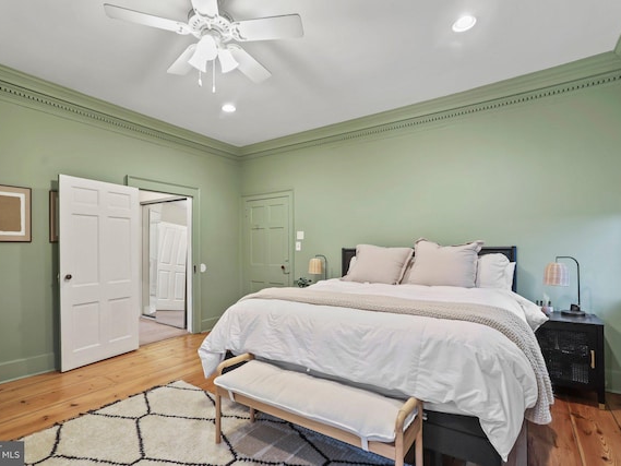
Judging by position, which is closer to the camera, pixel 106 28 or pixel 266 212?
pixel 106 28

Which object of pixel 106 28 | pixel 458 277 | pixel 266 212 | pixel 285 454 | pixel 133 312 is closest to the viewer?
pixel 285 454

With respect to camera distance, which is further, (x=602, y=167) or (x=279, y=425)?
(x=602, y=167)

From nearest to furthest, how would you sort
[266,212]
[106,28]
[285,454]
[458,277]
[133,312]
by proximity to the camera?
[285,454] < [106,28] < [458,277] < [133,312] < [266,212]

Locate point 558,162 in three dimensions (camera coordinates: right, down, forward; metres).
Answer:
(2.28, -0.66, 3.11)

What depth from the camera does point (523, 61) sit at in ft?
9.47

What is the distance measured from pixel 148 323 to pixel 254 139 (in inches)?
134

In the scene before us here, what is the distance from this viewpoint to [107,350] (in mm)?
3484

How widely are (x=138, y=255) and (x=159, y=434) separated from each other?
2326mm

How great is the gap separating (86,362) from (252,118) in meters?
3.29

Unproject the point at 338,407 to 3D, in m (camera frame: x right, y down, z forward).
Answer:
(0.14, 0.88, 1.65)

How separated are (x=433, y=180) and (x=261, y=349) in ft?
8.81

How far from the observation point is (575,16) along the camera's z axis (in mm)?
2341

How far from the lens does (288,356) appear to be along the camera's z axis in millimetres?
2128

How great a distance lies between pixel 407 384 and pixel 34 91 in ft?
13.2

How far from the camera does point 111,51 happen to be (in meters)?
2.60

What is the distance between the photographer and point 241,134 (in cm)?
466

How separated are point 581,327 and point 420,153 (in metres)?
2.21

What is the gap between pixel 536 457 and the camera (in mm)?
1985

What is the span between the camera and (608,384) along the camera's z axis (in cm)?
287

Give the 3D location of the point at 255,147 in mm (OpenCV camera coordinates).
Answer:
(-866, -1339, 5106)

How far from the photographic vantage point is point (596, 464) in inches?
76.2

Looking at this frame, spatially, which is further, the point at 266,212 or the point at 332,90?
the point at 266,212
